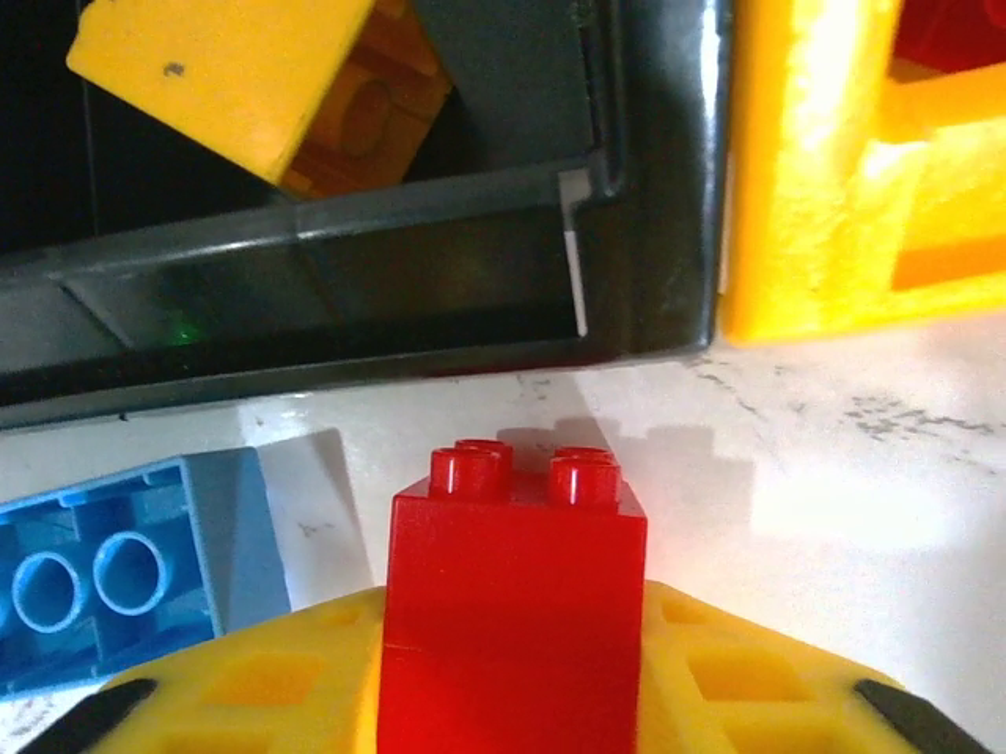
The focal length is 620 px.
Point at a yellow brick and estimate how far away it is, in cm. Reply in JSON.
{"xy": [238, 71], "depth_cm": 8.1}
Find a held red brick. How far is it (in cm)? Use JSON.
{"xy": [516, 605], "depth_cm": 7.4}
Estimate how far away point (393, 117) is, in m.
0.097
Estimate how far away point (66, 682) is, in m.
0.097
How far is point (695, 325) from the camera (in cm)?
6.8
